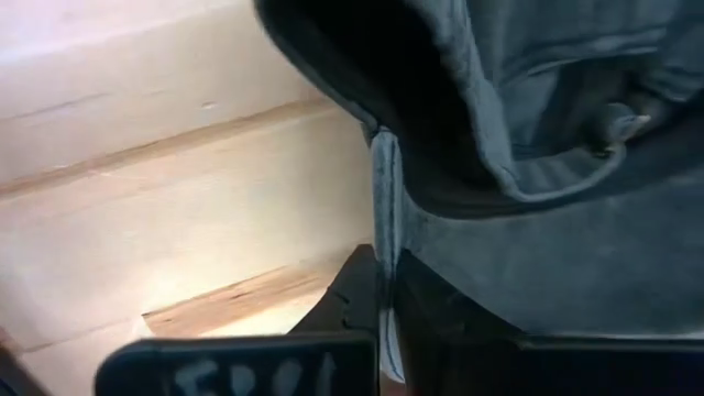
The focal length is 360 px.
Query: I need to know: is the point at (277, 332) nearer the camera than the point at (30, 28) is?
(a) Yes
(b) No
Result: b
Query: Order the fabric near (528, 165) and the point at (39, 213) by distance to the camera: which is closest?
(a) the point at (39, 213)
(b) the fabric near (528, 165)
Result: a
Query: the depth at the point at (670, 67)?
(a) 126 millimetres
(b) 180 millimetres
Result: a
